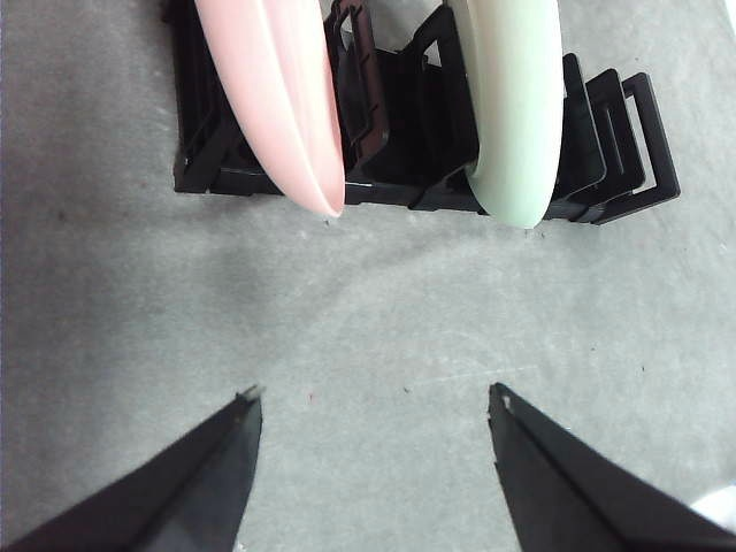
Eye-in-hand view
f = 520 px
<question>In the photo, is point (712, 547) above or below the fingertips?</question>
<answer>below</answer>
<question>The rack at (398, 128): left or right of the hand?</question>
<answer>right</answer>
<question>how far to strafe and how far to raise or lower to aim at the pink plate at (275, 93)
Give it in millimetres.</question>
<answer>35 mm left, 67 mm up</answer>
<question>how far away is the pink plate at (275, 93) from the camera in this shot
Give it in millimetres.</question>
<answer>176 mm</answer>
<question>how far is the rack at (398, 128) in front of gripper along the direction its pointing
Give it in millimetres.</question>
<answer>275 mm</answer>
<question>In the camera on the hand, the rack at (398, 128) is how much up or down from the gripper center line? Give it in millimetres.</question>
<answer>40 mm up</answer>
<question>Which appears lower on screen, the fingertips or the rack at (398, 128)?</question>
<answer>the fingertips</answer>
